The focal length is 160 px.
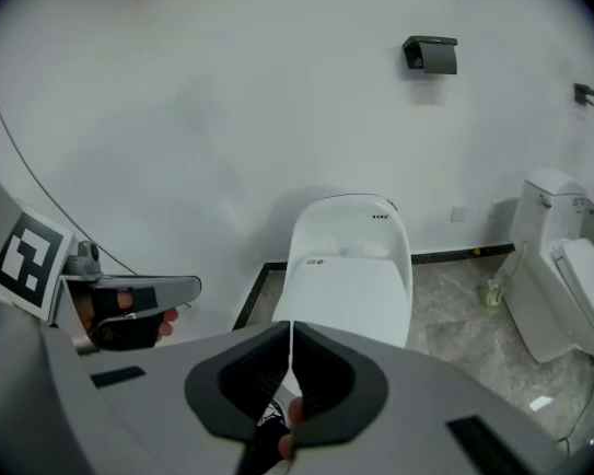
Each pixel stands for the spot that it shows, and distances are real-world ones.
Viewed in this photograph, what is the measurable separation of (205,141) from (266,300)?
101.9 cm

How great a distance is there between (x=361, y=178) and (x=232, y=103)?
67.1cm

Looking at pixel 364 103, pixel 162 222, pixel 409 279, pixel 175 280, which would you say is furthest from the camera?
pixel 162 222

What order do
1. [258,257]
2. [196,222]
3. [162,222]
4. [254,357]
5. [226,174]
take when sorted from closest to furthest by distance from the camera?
[254,357] < [162,222] < [196,222] < [226,174] < [258,257]

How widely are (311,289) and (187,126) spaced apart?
3.182ft

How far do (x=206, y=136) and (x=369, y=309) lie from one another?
1.007 m

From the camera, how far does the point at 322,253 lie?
59.8 centimetres

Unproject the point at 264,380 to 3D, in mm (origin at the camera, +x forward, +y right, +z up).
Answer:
(71, -17, -77)

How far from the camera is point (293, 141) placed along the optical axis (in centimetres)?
66.3

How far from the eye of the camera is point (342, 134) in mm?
602

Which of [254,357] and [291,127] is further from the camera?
[291,127]

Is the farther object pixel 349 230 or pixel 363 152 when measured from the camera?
pixel 363 152

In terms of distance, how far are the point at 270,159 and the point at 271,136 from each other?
0.106 meters

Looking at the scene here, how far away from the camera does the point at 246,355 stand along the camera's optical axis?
0.062 metres

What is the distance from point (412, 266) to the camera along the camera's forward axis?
0.912 metres

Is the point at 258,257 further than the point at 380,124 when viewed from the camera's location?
Yes

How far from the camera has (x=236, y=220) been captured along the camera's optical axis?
99.6 centimetres

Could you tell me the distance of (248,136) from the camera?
2.224 feet

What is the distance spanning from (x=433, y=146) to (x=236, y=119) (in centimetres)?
85.6

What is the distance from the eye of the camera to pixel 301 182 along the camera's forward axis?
777 mm

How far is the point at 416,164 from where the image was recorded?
1.947ft

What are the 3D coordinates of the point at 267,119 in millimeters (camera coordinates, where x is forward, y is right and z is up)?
(620, -123, 507)

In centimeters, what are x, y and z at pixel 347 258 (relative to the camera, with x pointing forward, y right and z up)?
(53.0, 16.6, -7.0)
